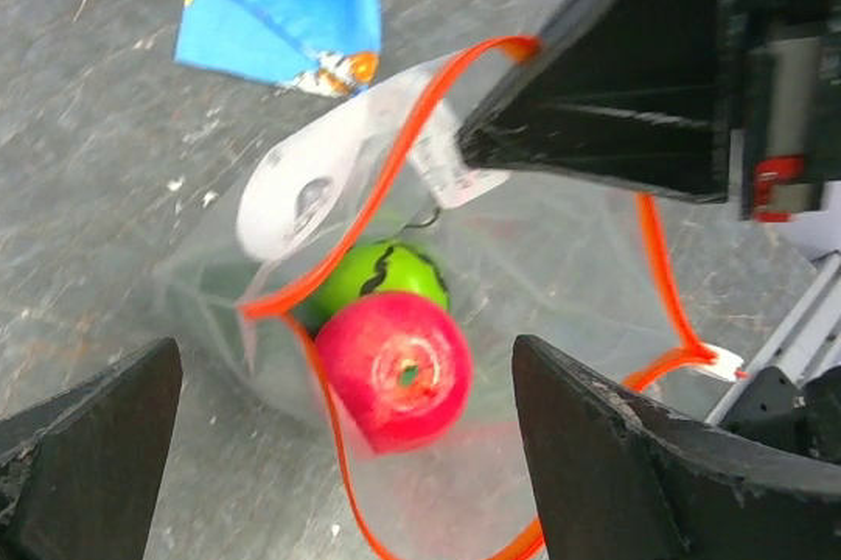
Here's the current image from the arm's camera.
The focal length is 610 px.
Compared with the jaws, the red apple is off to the right.
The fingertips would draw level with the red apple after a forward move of 6.6 centimeters.
